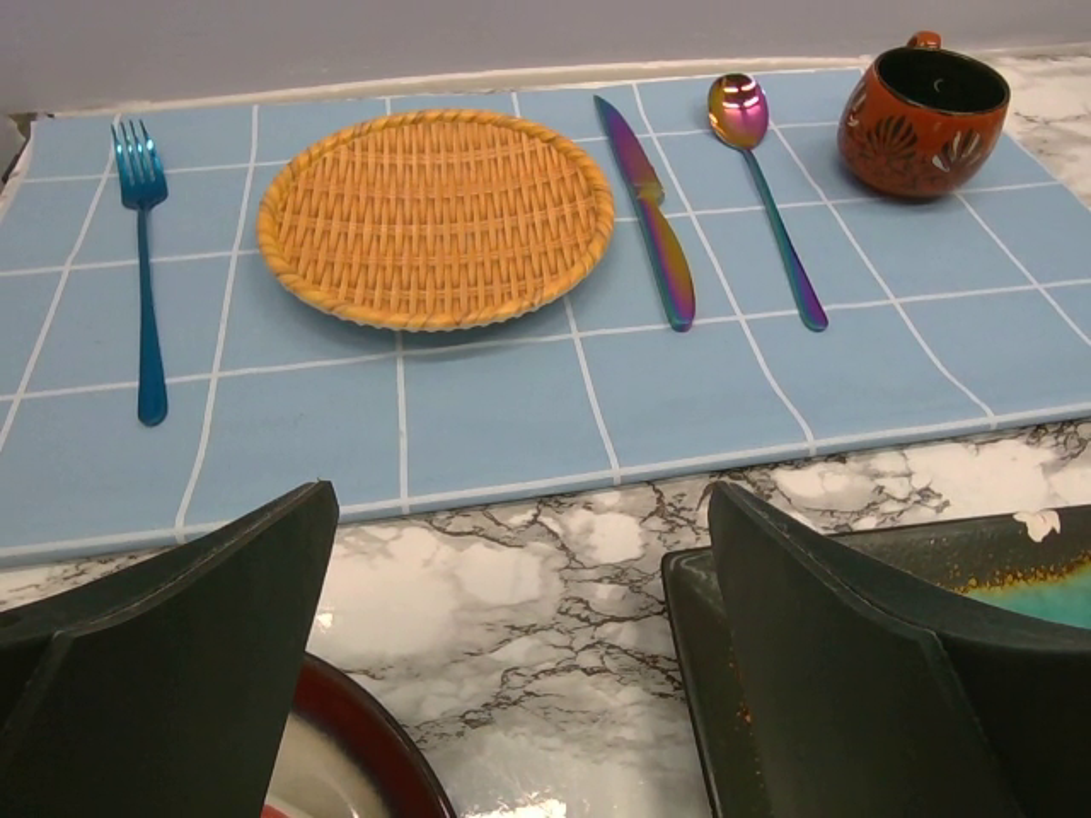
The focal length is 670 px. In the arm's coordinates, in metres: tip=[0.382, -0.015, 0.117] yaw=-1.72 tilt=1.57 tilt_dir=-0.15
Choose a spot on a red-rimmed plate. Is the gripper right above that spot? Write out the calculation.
Red-rimmed plate: at (350, 762)
Where the gripper would land: (528, 659)
Error right in the image ≈ -0.051 m
Error up in the image ≈ -0.035 m
Image right, in the arm's axes = (cos(yaw), sin(yaw)) = (cos(-1.72), sin(-1.72)) = (-0.149, -0.989)
Image up, in the arm's axes = (-sin(yaw), cos(yaw)) = (0.989, -0.149)
Move = error right × image right + error up × image up = -0.051 × (-0.149, -0.989) + (-0.035) × (0.989, -0.149) = (-0.027, 0.056) m
Target = tip + move = (0.382, -0.015) + (-0.027, 0.056) = (0.355, 0.041) m
Length of the move = √((-0.027)² + 0.056²) = 0.062 m
Lined up (within 0.02 m)? 0.062 ≥ 0.02, so no
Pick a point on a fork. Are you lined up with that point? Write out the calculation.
Fork: at (142, 178)
Where the gripper would land: (528, 659)
Error right in the image ≈ -0.220 m
Error up in the image ≈ 0.256 m
Image right, in the arm's axes = (cos(yaw), sin(yaw)) = (cos(-1.72), sin(-1.72)) = (-0.149, -0.989)
Image up, in the arm's axes = (-sin(yaw), cos(yaw)) = (0.989, -0.149)
Move = error right × image right + error up × image up = -0.220 × (-0.149, -0.989) + 0.256 × (0.989, -0.149) = (0.286, 0.179) m
Target = tip + move = (0.382, -0.015) + (0.286, 0.179) = (0.668, 0.164) m
Length of the move = √(0.286² + 0.179²) = 0.337 m
Lined up (within 0.02 m)? 0.337 ≥ 0.02, so no
